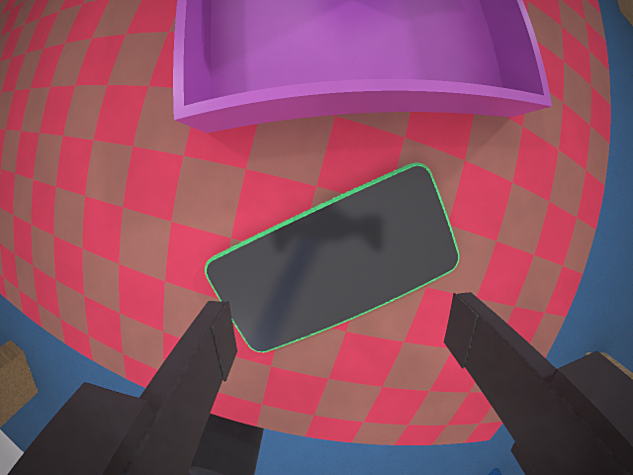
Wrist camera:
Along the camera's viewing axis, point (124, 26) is 136 mm out.
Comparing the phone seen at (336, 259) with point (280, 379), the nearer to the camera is the phone seen at (336, 259).
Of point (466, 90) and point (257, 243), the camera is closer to point (466, 90).
